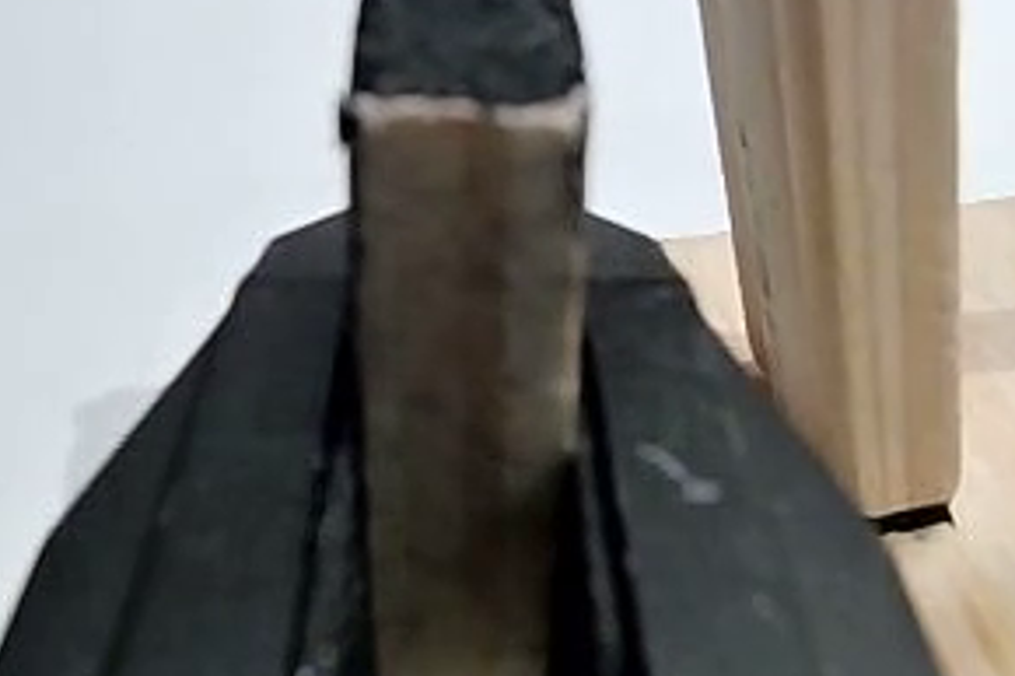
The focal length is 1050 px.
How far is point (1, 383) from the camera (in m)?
0.215
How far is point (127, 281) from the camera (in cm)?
23.7
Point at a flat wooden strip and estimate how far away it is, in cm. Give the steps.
Location: (463, 488)
Opposite edges: (362, 458), (568, 458)
Span in the image = 568 - 362 = 206 px
Physical span: about 1.2 cm
Depth = focal length * physical span / span in the image = 1050 * 1.2 / 206 = 6.1 cm
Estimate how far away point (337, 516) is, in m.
0.061
